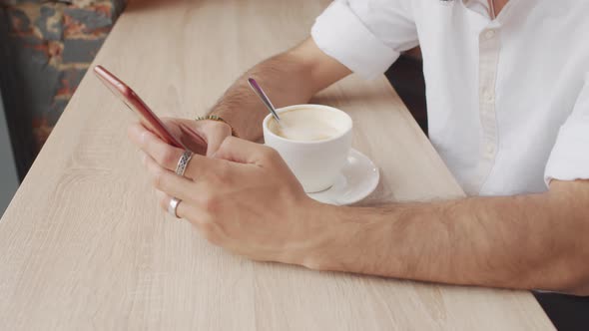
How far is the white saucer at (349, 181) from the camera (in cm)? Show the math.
Edge pixels: (366, 155), (321, 202)
Actual size parallel to the image plane: about 10.1 cm
Apparent size = sqrt((366 - 321)^2 + (202 - 155)^2) = 65 px
Focal length: about 540 px
Distance from the camera = focal length * actual size / apparent size = 540 * 10.1 / 65 = 83.9 cm
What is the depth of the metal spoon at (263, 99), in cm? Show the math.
Edge pixels: (249, 77), (280, 120)
Actual size parallel to the image plane: about 8.5 cm
Apparent size = sqrt((280 - 249)^2 + (120 - 77)^2) = 53 px
Distance from the camera = focal length * actual size / apparent size = 540 * 8.5 / 53 = 86.6 cm
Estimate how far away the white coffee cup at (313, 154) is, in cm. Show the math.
Edge pixels: (264, 144), (351, 144)
Actual size parallel to the image plane: about 12.7 cm
Apparent size = 351 - 264 = 87 px
Distance from the camera = focal length * actual size / apparent size = 540 * 12.7 / 87 = 78.8 cm
